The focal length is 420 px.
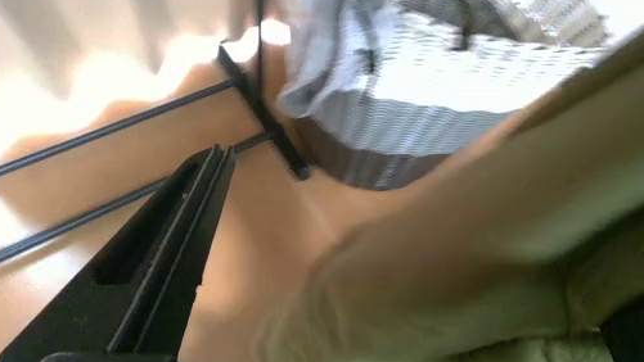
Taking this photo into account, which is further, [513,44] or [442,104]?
[442,104]

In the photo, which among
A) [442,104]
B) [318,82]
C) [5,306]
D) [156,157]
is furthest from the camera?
[156,157]

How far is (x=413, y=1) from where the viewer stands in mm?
502

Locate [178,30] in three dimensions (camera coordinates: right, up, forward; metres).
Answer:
(-0.307, 0.324, 0.917)

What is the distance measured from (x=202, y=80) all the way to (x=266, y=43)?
241mm

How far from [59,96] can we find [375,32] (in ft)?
2.254

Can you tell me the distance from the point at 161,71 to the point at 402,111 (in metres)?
0.571

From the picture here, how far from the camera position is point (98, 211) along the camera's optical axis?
2.655 ft

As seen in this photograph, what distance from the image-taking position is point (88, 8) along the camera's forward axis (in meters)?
0.749

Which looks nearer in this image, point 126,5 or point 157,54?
point 126,5

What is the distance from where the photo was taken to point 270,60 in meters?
0.865

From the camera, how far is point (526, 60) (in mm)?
559

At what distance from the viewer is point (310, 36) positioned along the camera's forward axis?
49.0 centimetres

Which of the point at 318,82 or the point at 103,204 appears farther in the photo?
the point at 103,204

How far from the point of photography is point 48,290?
2.448ft

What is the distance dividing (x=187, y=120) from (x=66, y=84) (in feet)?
0.749

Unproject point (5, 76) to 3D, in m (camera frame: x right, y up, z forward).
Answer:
(-0.556, 0.185, 0.776)

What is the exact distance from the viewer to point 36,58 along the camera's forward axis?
2.523 ft

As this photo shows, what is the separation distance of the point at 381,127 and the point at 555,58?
0.896 ft

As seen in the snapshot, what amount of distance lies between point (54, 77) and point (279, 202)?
0.481 meters

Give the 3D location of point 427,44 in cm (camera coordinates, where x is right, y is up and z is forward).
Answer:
(13.6, 17.9, 53.8)

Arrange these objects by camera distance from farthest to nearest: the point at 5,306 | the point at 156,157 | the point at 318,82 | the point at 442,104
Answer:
the point at 156,157, the point at 5,306, the point at 442,104, the point at 318,82

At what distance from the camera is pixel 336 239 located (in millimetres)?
854
